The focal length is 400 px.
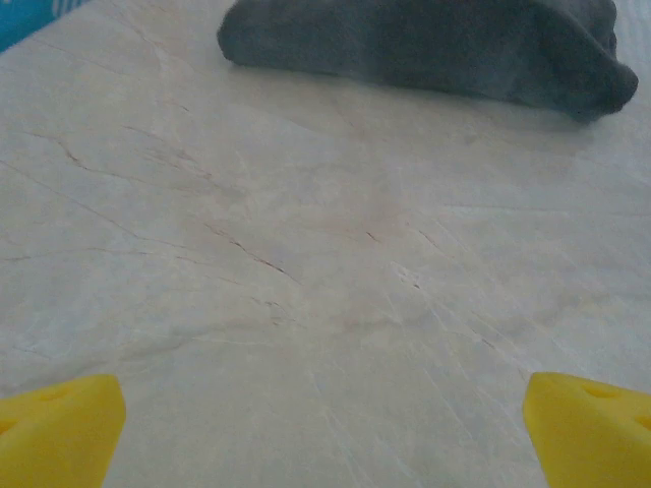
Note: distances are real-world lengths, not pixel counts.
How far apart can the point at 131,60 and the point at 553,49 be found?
0.739ft

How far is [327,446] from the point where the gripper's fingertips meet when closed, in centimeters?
3.5

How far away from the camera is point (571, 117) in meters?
0.232

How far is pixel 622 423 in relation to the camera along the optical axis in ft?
0.217

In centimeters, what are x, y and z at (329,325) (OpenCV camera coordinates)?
(0.3, 2.8, 14.0)

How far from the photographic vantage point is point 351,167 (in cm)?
18.9

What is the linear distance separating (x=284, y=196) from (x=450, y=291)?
79mm

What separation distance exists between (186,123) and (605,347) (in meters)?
0.204

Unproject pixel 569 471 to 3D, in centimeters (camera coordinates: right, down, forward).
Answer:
(4.9, 4.5, 7.8)

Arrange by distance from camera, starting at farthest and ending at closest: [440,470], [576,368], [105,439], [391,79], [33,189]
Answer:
[391,79] > [33,189] > [576,368] > [440,470] > [105,439]

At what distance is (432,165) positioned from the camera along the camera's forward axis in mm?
196

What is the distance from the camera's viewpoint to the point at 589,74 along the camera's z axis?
7.73 inches

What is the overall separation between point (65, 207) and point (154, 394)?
0.293 feet

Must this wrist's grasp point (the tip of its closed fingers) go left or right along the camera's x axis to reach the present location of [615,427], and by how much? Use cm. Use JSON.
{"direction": "right", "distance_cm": 4.9}

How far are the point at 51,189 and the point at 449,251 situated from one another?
16.8 cm

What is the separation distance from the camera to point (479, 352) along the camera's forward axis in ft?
0.458

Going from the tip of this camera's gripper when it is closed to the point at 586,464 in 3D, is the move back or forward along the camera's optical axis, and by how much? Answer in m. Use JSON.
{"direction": "back", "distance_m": 0.019}

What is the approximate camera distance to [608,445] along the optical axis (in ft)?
0.222

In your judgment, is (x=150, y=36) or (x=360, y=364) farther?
(x=150, y=36)

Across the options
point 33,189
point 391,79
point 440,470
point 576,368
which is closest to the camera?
point 440,470

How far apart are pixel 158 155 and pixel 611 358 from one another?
202 millimetres

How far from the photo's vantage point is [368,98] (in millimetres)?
224

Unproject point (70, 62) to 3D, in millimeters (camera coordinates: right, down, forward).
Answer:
(-138, -102, 220)

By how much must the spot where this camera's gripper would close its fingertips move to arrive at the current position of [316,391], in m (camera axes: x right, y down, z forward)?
(-0.002, 0.011, 0.034)

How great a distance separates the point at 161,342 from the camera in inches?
5.17

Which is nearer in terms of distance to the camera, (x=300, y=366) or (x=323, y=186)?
(x=300, y=366)
